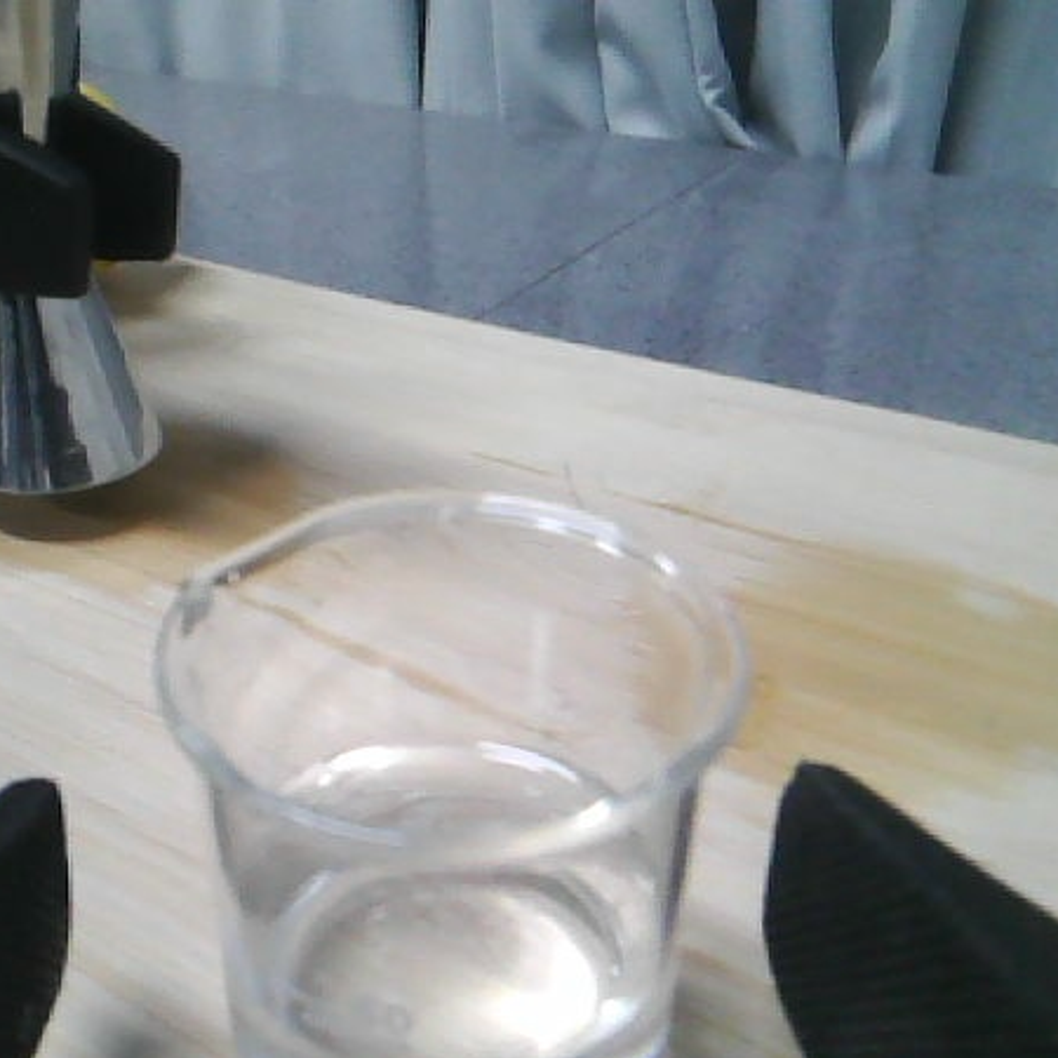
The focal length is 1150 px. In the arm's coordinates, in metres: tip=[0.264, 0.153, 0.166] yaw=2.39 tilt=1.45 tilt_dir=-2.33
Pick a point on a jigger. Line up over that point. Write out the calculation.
Jigger: pixel (57, 422)
Spot straight below the gripper: (449, 1048)
Offset right in the picture ≈ -0.068 m
Offset up in the picture ≈ 0.116 m
Picture right, in the arm's axes = (cos(yaw), sin(yaw)) = (cos(2.39), sin(2.39)) = (-0.731, 0.683)
Picture up, in the arm's axes = (-sin(yaw), cos(yaw)) = (-0.683, -0.731)
Move = offset right · picture right + offset up · picture up = -0.068 · (-0.731, 0.683) + 0.116 · (-0.683, -0.731) = (-0.030, -0.131) m
Target = tip + move = (0.264, 0.153) + (-0.030, -0.131) = (0.234, 0.022) m
Distance to move = √((-0.030)² + (-0.131)²) = 0.134 m
Lined up already (within 0.02 m)? 0.134 ≥ 0.02, so no
